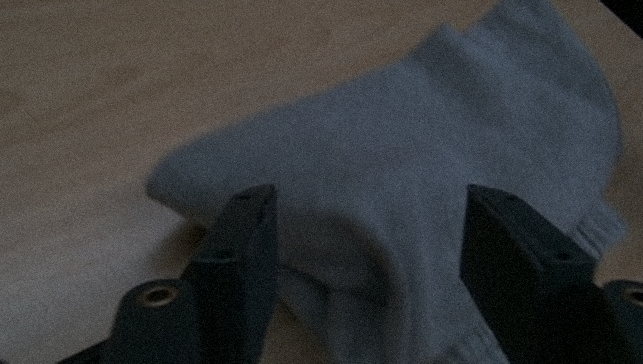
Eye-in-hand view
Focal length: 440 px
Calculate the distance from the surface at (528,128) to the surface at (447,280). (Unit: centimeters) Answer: 9.6 centimetres
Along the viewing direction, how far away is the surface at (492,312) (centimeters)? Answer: 8.6 centimetres
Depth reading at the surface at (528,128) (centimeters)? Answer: 20.4 centimetres
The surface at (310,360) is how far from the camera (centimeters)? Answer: 16.3 centimetres
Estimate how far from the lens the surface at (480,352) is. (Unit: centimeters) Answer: 15.6 centimetres
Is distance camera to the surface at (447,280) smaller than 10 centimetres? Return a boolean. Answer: false
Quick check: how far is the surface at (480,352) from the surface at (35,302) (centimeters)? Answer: 15.4 centimetres
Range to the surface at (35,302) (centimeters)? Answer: 14.5 centimetres
